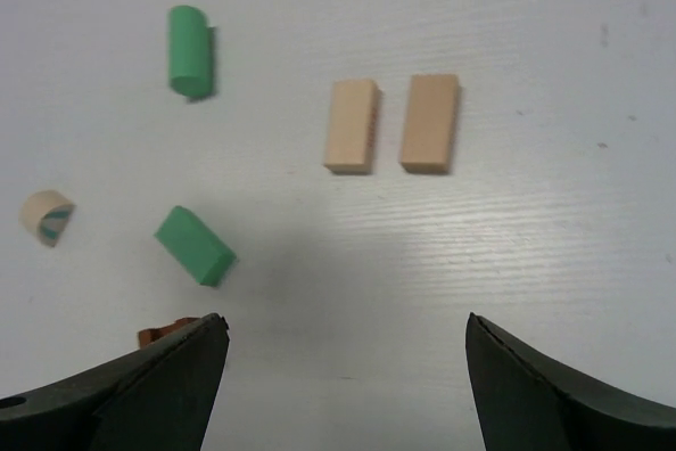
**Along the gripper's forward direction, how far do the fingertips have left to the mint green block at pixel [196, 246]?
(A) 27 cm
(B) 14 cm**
(B) 14 cm

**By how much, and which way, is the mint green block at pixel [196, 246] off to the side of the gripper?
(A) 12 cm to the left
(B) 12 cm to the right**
(A) 12 cm to the left

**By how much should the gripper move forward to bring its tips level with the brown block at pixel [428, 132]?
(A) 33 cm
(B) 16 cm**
(B) 16 cm

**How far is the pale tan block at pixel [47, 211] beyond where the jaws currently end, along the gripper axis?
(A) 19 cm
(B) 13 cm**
(A) 19 cm

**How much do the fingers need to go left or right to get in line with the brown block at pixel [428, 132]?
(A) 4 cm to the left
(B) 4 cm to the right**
(B) 4 cm to the right

